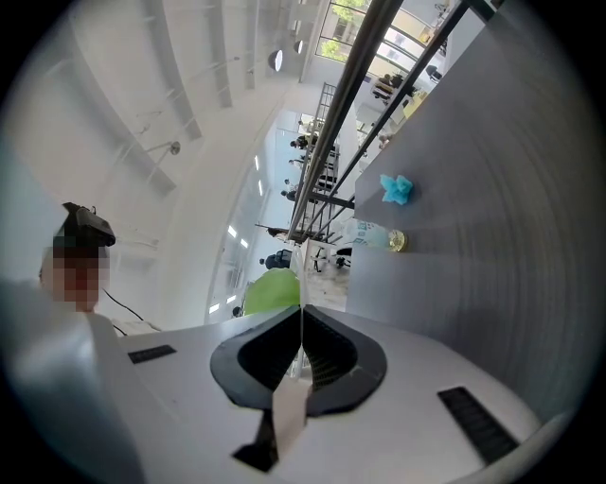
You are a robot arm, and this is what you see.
Let me know the depth of point (x=323, y=244).
[1] 1.84 m [2] 3.08 m [3] 0.66 m [4] 1.10 m
[1] 1.84 m
Depth estimate for point (x=236, y=181), please.
[1] 2.57 m [2] 10.00 m [3] 5.07 m
[1] 2.57 m
Who is nearer to the camera, point (x=329, y=143) or point (x=228, y=186)?
[1] point (x=329, y=143) [2] point (x=228, y=186)
[1] point (x=329, y=143)
Point (x=247, y=262) is how far from the camera?
[1] 0.93 m [2] 1.96 m [3] 8.80 m [4] 4.16 m
[4] 4.16 m
For the log: distance between point (x=228, y=186) and point (x=236, y=181)?
[1] 0.08 m [2] 0.12 m [3] 0.18 m
[3] 0.18 m
In three-dimensional space, how far apart are point (x=261, y=212) and point (x=323, y=244)?
[1] 1.49 m [2] 2.91 m
[2] 2.91 m
What's the 3D distance point (x=247, y=262) to point (x=173, y=245)?
[1] 0.73 m [2] 2.29 m [3] 1.29 m [4] 4.07 m
[2] 2.29 m
